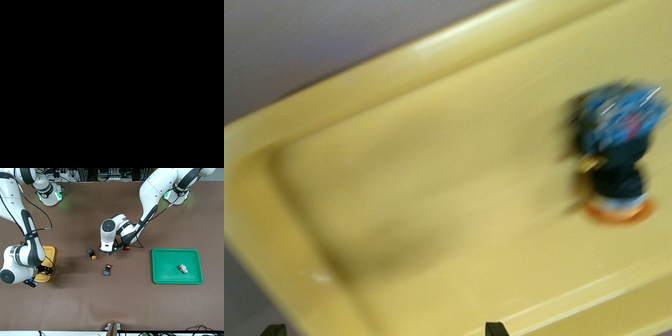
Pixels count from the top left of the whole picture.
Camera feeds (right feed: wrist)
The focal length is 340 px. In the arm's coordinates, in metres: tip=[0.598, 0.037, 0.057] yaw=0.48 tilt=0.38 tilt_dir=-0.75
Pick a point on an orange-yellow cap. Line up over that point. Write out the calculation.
Orange-yellow cap: pixel (617, 162)
Going straight down, the gripper lands at: (377, 257)
Offset right in the image ≈ 0.130 m
Offset up in the image ≈ 0.066 m
Image right, in the arm's axes = (cos(yaw), sin(yaw)) = (cos(0.48), sin(0.48)) = (0.887, 0.462)
Image up, in the arm's axes = (-sin(yaw), cos(yaw)) = (-0.462, 0.887)
Move = offset right · image right + offset up · image up = 0.130 · (0.887, 0.462) + 0.066 · (-0.462, 0.887) = (0.085, 0.119) m
New position = tip + move = (0.598, 0.037) + (0.085, 0.119) = (0.683, 0.156) m
Length of the move = √(0.085² + 0.119²) = 0.146 m
Already lined up (within 0.02 m)? 0.146 ≥ 0.02, so no
